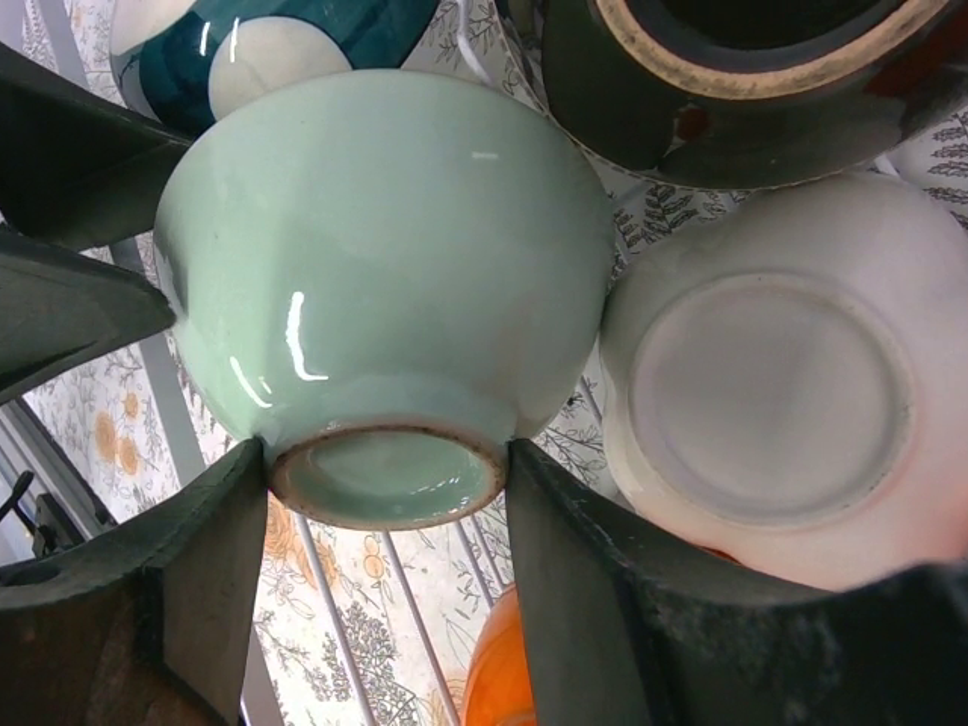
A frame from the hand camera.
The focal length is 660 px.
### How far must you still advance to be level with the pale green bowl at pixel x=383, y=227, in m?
0.016 m.

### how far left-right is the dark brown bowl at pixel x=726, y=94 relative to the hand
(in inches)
Right: 2.1 in.

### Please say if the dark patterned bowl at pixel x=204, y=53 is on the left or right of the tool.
Left.

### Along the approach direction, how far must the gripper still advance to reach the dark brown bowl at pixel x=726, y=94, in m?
0.019 m.

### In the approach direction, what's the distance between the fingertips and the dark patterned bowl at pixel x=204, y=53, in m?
0.095 m.

